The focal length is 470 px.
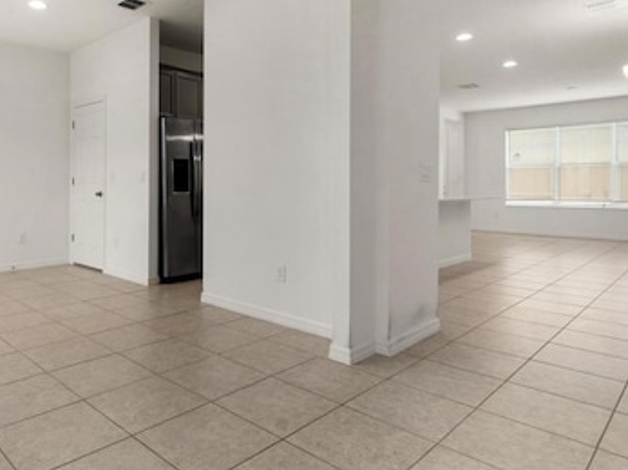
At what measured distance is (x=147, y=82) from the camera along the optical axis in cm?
460

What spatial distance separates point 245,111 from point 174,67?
88.3 inches

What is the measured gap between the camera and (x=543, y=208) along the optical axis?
36.8 ft

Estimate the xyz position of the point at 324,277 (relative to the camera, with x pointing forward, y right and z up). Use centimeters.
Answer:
(345, 4, -29)

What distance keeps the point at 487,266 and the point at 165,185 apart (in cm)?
448

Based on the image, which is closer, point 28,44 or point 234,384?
point 234,384

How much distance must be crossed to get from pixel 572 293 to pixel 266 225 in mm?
3432

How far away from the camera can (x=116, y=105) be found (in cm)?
494

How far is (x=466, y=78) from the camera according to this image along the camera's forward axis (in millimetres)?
8298

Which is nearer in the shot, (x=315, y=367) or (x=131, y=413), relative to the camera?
(x=131, y=413)

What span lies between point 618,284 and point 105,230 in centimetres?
569

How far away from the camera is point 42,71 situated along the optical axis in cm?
522

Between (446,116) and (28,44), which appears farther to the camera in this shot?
(446,116)

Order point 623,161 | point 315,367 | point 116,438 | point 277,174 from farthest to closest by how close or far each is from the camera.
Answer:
point 623,161 > point 277,174 > point 315,367 > point 116,438

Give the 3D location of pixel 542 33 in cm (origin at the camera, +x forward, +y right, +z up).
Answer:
(599, 252, 235)

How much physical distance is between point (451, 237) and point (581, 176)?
17.1 ft

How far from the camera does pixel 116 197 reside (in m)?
5.03

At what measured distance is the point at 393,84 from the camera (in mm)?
3152

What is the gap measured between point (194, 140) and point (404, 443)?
387cm

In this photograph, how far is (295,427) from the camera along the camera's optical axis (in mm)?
2239

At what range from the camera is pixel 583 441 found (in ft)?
7.89

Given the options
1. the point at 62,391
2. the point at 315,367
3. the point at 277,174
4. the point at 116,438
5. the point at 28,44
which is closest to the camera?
the point at 116,438

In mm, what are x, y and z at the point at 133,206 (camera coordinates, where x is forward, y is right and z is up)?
(4857, -1982, 301)
